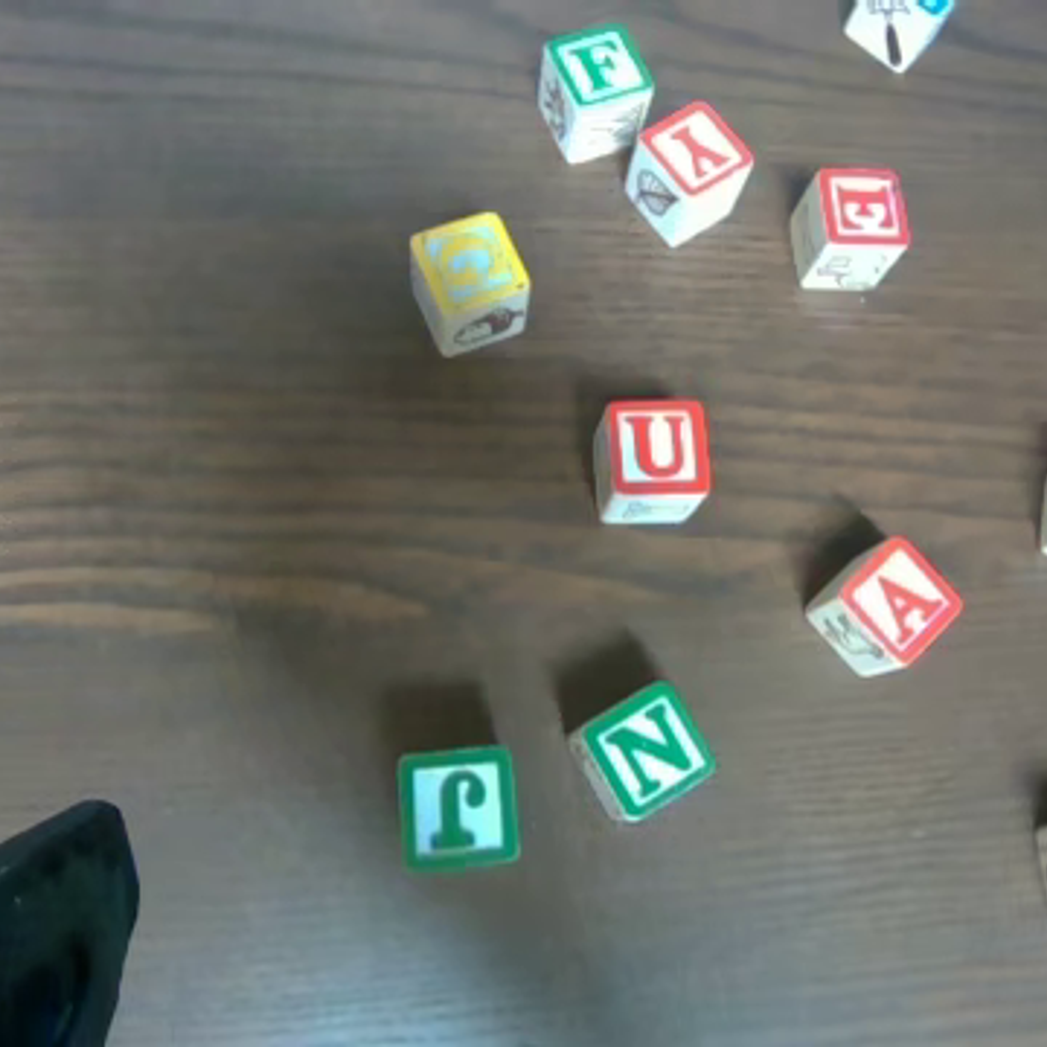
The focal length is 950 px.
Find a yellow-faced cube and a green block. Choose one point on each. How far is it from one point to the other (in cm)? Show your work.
Yellow-faced cube: at (469, 266), depth ≈ 29.6 cm
Green block: at (455, 783), depth ≈ 25.3 cm
Gap across the image ≈ 15.0 cm
Depth gap = 29.6 − 25.3 = 4.3 cm
Distance = √(gap across the image² + depth gap²) = √(15.0² + 4.3²) = 15.6 cm
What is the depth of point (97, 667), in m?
0.277
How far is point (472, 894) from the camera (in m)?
0.274
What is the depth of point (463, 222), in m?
0.300
